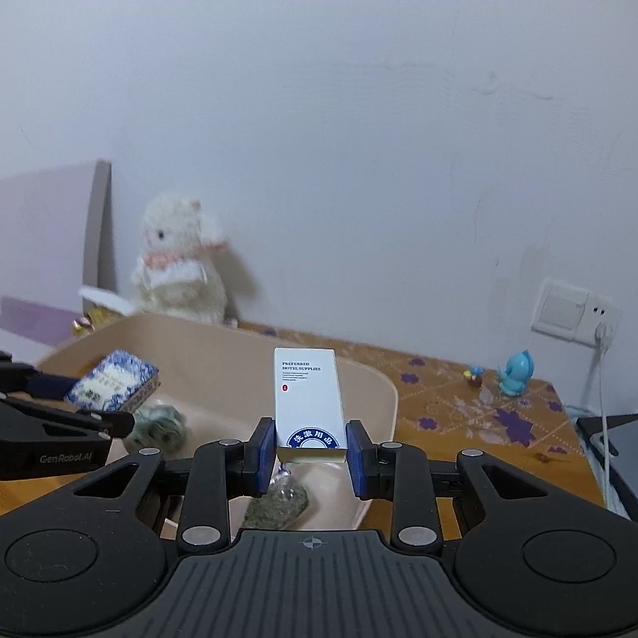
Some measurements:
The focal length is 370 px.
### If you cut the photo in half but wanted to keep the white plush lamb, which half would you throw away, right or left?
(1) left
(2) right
2

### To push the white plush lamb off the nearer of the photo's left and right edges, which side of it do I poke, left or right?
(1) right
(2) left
1

